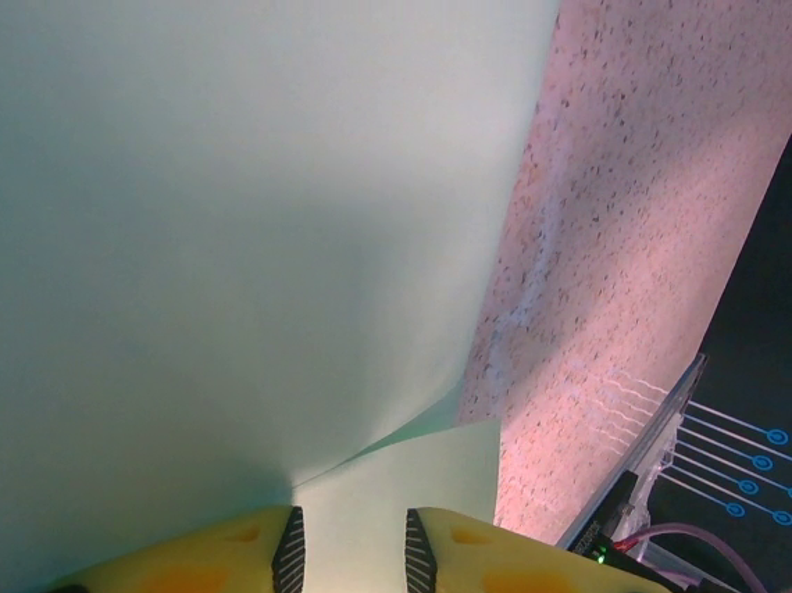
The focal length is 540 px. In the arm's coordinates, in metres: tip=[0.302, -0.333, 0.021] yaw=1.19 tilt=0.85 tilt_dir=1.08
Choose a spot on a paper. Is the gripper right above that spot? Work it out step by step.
Paper: at (209, 250)
Where the gripper would land: (307, 495)
Error right in the image ~ -0.014 m
Error up in the image ~ 0.053 m
Image right, in the arm's axes = (cos(yaw), sin(yaw)) = (cos(1.19), sin(1.19)) = (0.372, 0.928)
Image up, in the arm's axes = (-sin(yaw), cos(yaw)) = (-0.928, 0.372)
Move = error right * image right + error up * image up = -0.014 * (0.372, 0.928) + 0.053 * (-0.928, 0.372) = (-0.054, 0.007) m
Goal = tip + move = (0.302, -0.333) + (-0.054, 0.007) = (0.248, -0.326) m
Distance to move = sqrt((-0.054)**2 + 0.007**2) = 0.054 m
Lined up (within 0.02 m)? 0.054 >= 0.02, so no
